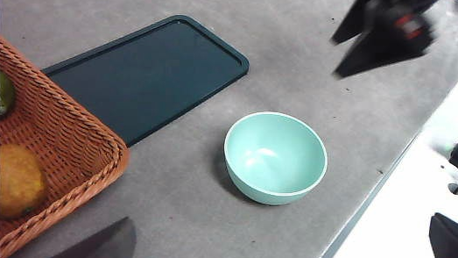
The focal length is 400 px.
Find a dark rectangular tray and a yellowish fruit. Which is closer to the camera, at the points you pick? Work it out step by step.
Dark rectangular tray: pixel (151, 73), depth ≈ 55.8 cm
Yellowish fruit: pixel (4, 94), depth ≈ 42.5 cm
Depths: 42.5 < 55.8
Answer: yellowish fruit
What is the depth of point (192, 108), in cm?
53.9
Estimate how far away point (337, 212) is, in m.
0.483
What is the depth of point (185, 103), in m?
0.535
